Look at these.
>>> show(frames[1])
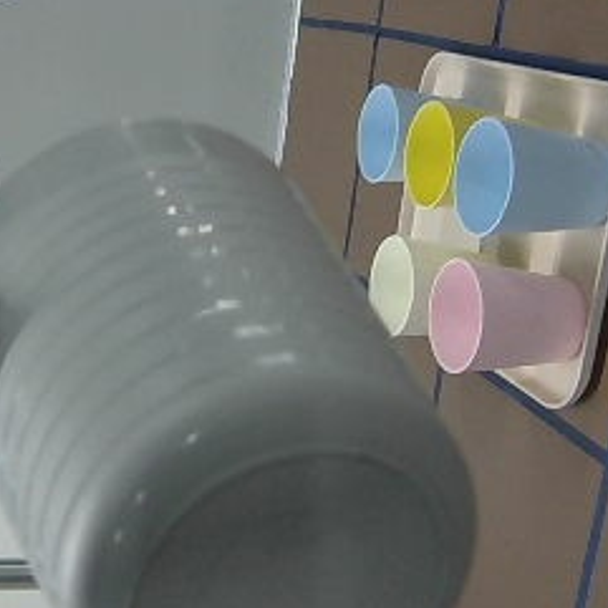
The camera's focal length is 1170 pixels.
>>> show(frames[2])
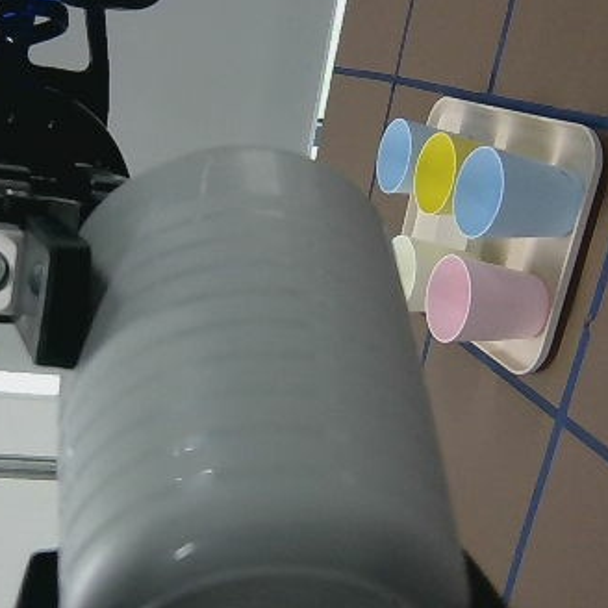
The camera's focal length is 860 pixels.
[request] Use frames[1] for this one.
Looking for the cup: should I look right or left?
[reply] right
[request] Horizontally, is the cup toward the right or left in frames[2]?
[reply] right
